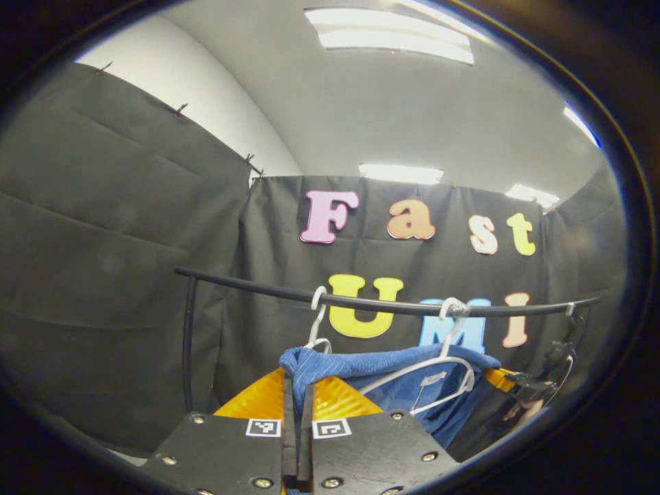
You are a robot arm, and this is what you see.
Relative to point 427,381, how far back does point 191,287 sit?
7.3 inches
Estimate the distance between the camera and point 317,115.
77.0 inches
How distant is point 427,381 from point 191,287?
17.3 inches
closer one? point 178,279 / point 213,117
point 178,279
Which is the far one, point 216,205 or point 202,276?
point 216,205
